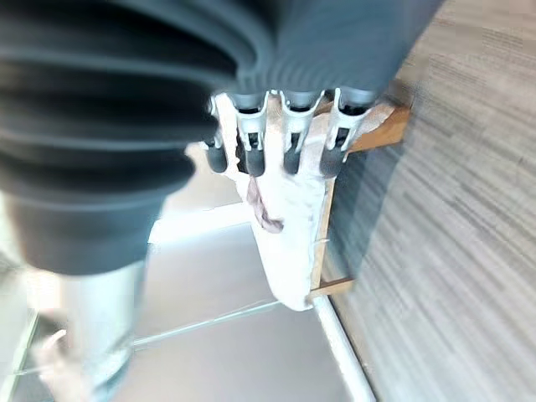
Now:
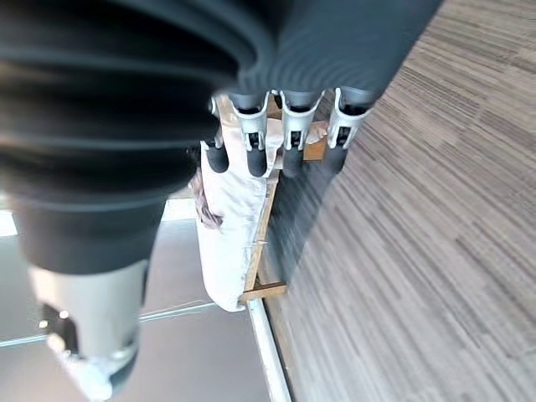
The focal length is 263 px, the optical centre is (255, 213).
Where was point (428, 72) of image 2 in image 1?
[508, 28]
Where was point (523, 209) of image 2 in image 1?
out of view
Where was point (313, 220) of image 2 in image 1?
[378, 211]
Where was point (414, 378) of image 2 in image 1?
[528, 375]
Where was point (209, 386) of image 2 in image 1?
[286, 386]
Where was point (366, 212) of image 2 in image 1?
[447, 196]
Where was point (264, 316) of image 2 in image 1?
[332, 314]
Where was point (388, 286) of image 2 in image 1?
[485, 276]
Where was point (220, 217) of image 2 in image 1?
[281, 222]
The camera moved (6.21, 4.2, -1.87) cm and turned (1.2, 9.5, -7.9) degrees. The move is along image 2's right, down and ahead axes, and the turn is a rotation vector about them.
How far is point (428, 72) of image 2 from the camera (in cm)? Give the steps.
In image 1: (508, 28)
Lens distortion: too large to triangulate
Depth by eye ≈ 68.2 cm
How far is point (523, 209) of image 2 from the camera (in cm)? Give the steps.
In image 1: out of view, so can't triangulate
Depth by eye ≈ 53.1 cm
